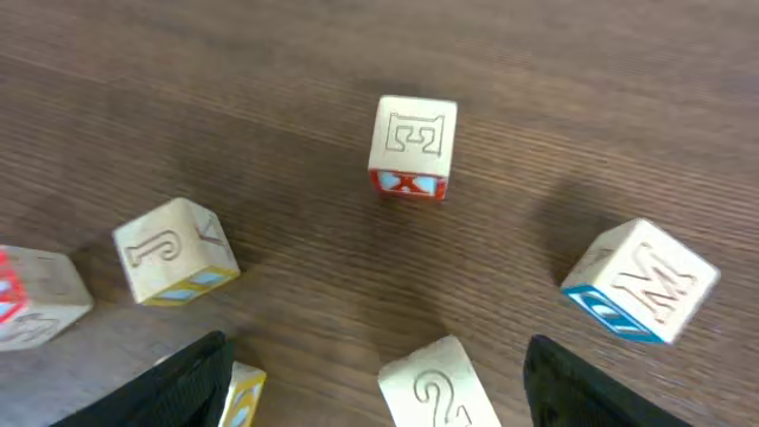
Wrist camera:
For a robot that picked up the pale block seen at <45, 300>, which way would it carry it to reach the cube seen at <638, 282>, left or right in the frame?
right
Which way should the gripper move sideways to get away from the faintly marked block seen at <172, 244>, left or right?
right
